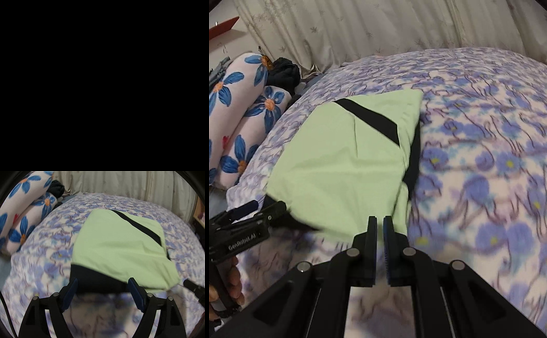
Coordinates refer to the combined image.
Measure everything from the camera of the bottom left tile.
- By what amount is the bed seen at x=51, y=232 deeper than the surface at x=143, y=265? Use centimetres. A rough figure will do.
= 11
- is the camera less than 60 cm away from the surface at x=130, y=219
= yes
- Between the surface at x=110, y=227 and the garment seen at x=119, y=248, which is at greater depth?
= surface at x=110, y=227
- How far is the surface at x=110, y=254 from me, looking through this camera? Use centimetres. A rough figure will do.
= 17
- depth from camera for the surface at x=77, y=206
Use centimetres. A rough figure will do.
= 42
- Less than 50 cm between the lens and the surface at x=63, y=246?
= yes
- What's the distance to the surface at x=61, y=243 from the camera position? Use centimetres. A rough figure will do.
= 24
